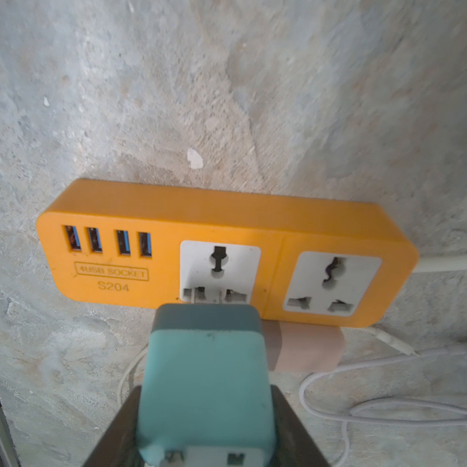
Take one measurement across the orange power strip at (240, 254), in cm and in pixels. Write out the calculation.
True size ≈ 15.7 cm
Endpoints: (39, 238), (412, 269)
Size in the image = sqrt((412 - 39)^2 + (269 - 238)^2) = 374 px
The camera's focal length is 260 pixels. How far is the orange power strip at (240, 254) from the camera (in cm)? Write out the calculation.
Depth = focal length * true size / size in the image = 260 * 15.7 / 374 = 10.9 cm
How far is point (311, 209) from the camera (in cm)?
11.8
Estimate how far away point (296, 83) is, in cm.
10.3
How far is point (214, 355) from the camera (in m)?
0.080
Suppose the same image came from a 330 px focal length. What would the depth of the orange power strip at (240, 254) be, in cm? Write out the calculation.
Depth = focal length * true size / size in the image = 330 * 15.7 / 374 = 13.9 cm
